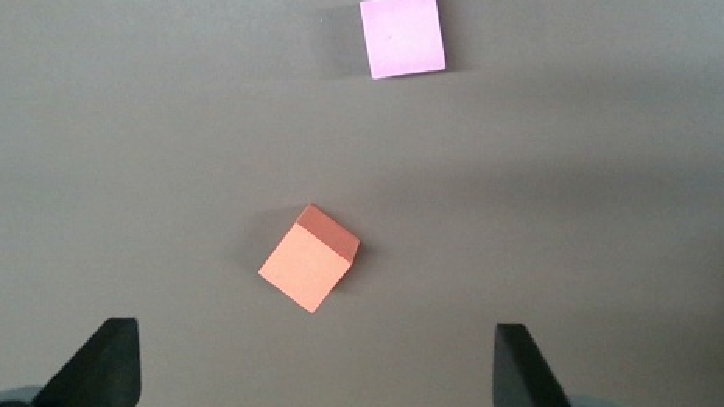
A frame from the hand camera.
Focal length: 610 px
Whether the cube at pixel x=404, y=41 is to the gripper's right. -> yep
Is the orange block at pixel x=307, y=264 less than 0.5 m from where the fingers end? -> yep
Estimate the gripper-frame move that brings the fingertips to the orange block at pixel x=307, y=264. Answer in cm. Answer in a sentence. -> The TCP reaches the orange block at pixel x=307, y=264 after a tool-frame translation of 3.1 cm to the left, 8.7 cm down and 34.8 cm forward.
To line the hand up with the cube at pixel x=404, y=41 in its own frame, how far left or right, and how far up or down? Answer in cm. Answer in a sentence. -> The alignment correction needed for the cube at pixel x=404, y=41 in the tool frame is 4.9 cm to the right and 10.2 cm up.
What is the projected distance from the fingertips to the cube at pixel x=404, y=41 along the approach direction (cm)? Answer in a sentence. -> Projected onto the approach axis, the distance from the fingertips to the cube at pixel x=404, y=41 comes to 32.8 cm.
